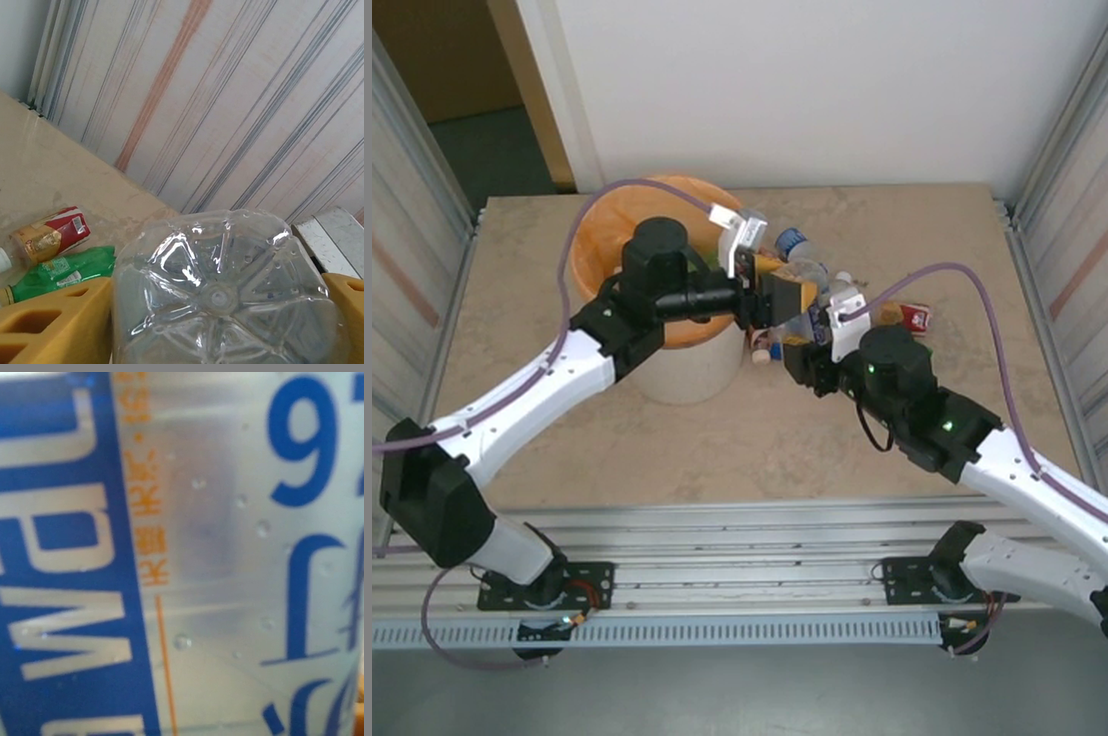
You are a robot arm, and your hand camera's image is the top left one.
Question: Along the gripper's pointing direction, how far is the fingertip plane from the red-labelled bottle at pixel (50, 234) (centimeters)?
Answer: 26.2 cm forward.

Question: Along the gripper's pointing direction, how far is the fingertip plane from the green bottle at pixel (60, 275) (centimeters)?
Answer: 23.2 cm forward.

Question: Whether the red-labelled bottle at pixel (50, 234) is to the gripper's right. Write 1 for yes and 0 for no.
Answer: 0

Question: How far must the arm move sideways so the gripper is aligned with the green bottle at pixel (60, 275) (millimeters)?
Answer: Best guess: 210 mm to the left.

